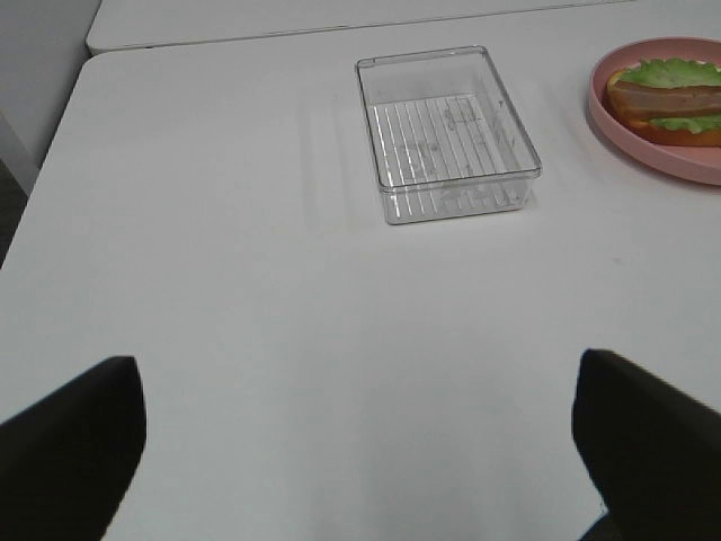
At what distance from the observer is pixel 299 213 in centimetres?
49.6

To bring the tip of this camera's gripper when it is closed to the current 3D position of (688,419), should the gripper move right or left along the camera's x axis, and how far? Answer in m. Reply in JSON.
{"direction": "right", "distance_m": 0.052}

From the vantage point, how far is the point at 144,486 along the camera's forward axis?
0.350m

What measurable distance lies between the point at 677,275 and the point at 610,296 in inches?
2.33

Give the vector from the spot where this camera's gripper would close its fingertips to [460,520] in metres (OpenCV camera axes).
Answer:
(0.060, 0.128, 0.207)

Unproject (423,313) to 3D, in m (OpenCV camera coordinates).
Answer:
(0.049, 0.052, 0.421)

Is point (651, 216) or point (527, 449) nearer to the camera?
point (527, 449)

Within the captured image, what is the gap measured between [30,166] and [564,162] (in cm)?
52.3

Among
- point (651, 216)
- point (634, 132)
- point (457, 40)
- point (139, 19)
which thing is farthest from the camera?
point (139, 19)

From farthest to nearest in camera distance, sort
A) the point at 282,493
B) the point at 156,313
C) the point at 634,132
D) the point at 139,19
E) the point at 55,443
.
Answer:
the point at 139,19
the point at 634,132
the point at 156,313
the point at 282,493
the point at 55,443

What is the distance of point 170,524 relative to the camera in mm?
335

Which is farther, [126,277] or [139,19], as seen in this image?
[139,19]

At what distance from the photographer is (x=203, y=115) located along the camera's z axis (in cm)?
59.6

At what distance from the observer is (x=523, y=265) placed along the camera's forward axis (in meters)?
0.447

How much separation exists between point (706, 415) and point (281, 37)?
68.1 cm

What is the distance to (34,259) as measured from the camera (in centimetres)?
47.6

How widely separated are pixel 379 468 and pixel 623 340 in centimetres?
19.6

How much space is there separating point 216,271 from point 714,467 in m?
0.414

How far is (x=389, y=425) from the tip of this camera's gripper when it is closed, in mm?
261

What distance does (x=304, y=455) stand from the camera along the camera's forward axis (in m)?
0.356

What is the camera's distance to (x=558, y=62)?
2.057 feet

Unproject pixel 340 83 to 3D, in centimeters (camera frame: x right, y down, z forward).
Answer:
(-2.0, -18.1, 62.2)

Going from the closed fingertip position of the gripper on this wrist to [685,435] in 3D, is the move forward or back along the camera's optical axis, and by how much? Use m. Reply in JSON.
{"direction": "back", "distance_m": 0.035}

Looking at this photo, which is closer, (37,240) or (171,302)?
(171,302)

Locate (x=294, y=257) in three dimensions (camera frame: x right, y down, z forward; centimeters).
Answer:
(-5.3, 1.0, 46.3)

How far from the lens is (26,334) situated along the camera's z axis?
42.7cm

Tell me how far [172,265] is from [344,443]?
210 millimetres
